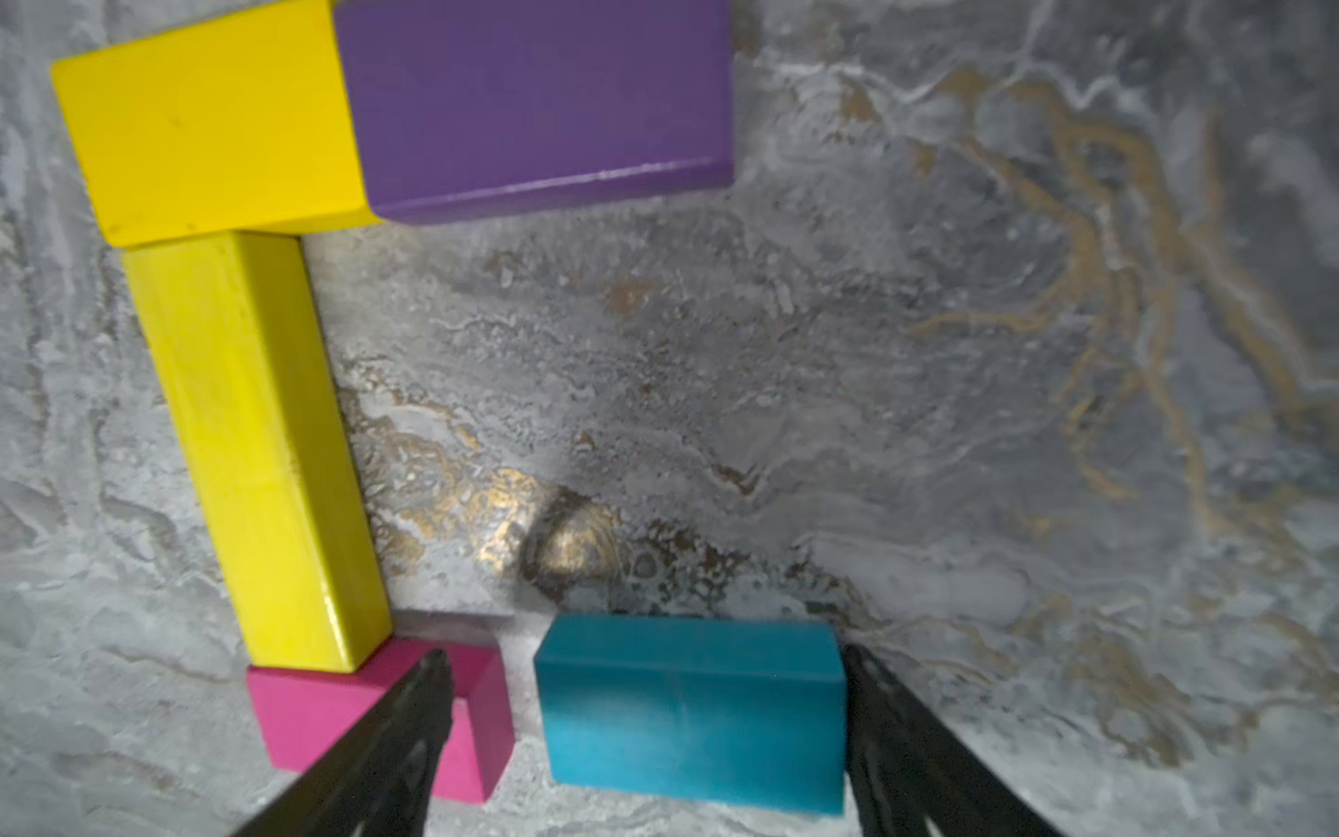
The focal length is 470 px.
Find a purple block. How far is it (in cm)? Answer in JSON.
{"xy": [523, 106], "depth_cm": 7.0}
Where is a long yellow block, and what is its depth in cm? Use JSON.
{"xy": [220, 291], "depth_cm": 9.0}
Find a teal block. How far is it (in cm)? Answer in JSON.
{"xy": [685, 707], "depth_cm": 8.7}
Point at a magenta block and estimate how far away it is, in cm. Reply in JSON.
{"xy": [309, 704], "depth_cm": 11.1}
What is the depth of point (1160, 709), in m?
0.087
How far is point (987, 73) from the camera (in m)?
0.072
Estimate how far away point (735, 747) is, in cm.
8.7
